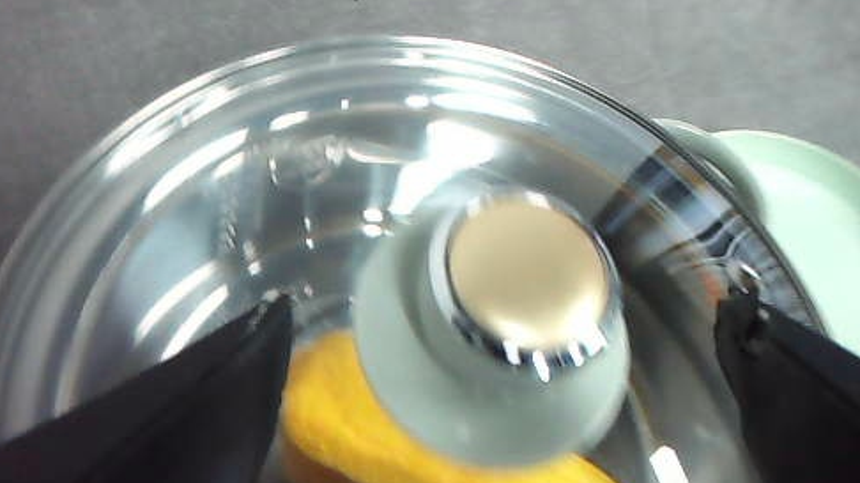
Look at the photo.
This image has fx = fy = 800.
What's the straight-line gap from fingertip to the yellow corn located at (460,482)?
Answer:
Straight-line range from the fingertips to the yellow corn located at (460,482): 0.153 meters.
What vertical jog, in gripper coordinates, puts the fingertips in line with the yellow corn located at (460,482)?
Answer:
The up/down offset of the yellow corn located at (460,482) from the tool axis, in the gripper frame, is 0.120 meters down.
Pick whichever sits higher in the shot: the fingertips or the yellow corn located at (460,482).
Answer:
In the shot, the fingertips appear higher than the yellow corn located at (460,482).
